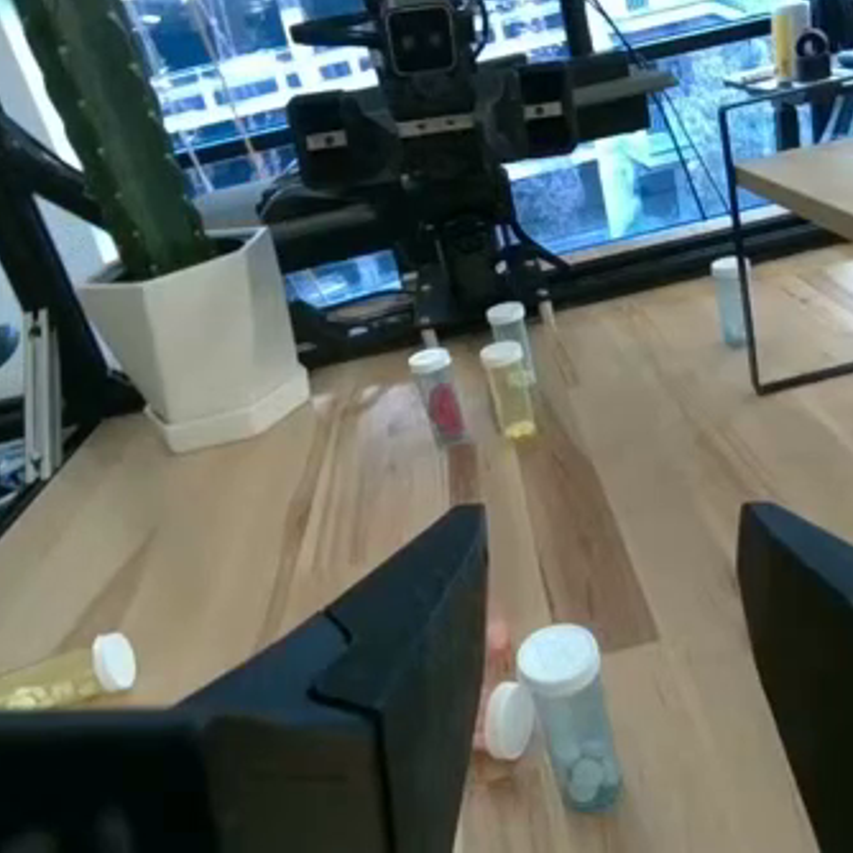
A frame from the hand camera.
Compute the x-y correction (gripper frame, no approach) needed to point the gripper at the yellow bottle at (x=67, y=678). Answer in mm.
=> 242 mm to the left and 212 mm down
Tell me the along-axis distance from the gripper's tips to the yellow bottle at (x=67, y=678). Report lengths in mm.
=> 227 mm
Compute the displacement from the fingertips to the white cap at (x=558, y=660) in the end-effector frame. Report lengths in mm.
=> 7 mm to the left, 115 mm down and 119 mm forward
